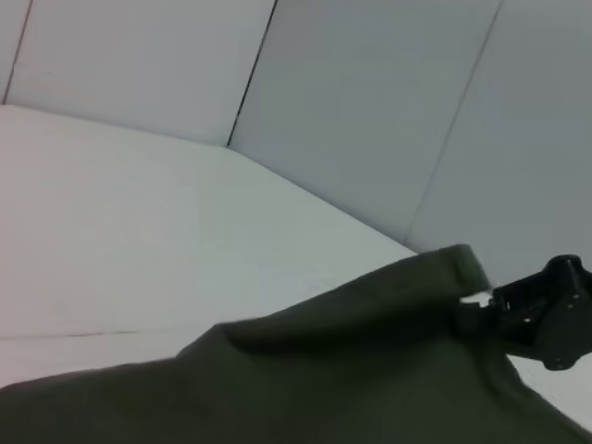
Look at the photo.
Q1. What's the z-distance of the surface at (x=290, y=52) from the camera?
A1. 46.5 inches

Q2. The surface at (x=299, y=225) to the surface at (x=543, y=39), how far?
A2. 14.8 inches

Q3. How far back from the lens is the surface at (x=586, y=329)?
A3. 19.9 inches

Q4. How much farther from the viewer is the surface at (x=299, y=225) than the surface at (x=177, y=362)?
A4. 18.5 inches

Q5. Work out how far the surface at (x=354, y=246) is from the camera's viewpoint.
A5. 37.2 inches

